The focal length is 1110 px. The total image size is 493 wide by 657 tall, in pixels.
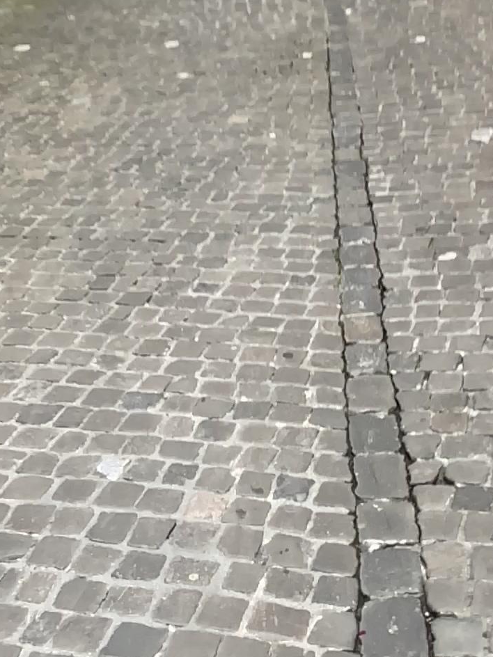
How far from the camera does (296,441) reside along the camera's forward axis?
106 inches

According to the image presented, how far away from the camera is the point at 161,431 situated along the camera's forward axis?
2.79m

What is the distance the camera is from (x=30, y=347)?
3.24m

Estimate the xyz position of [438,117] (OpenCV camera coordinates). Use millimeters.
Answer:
(841, -926, 4813)

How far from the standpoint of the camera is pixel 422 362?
9.74ft

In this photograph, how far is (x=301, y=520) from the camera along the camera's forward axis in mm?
2433

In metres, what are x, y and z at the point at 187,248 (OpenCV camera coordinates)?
(-0.20, -0.28, 3.84)

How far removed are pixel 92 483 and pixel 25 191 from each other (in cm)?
217

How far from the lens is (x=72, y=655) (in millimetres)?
2127

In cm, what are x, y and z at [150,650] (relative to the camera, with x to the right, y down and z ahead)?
(-18, 61, 212)

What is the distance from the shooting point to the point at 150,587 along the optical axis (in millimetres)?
2279

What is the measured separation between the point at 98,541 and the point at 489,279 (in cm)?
154

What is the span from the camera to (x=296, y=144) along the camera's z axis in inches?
187

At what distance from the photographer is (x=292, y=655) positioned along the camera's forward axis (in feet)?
6.82
